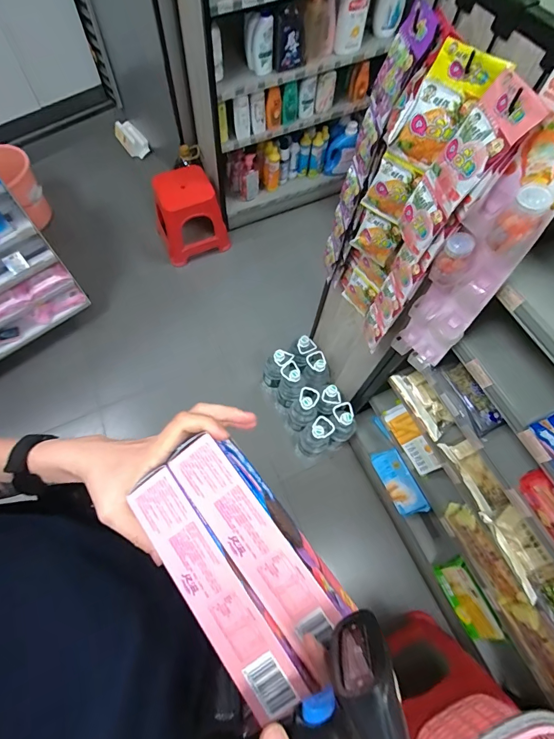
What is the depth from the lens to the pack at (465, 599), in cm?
112.1
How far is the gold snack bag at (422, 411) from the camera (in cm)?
98.8
